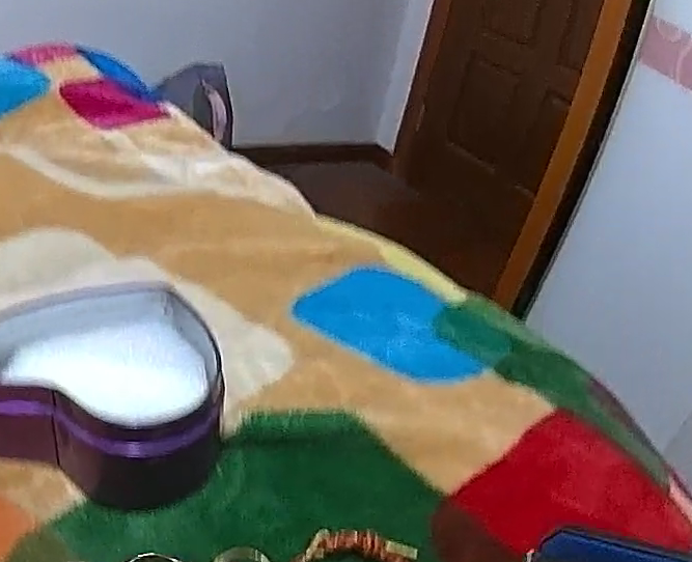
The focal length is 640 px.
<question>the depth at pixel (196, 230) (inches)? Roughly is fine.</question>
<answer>15 inches</answer>
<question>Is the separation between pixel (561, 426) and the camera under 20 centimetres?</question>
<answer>no</answer>
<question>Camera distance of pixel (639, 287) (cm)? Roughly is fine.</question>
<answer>118 centimetres</answer>
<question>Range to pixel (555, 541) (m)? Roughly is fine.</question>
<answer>0.15 metres</answer>
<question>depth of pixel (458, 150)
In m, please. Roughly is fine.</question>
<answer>2.19 metres</answer>
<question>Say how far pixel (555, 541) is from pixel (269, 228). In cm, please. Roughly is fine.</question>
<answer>29 centimetres</answer>
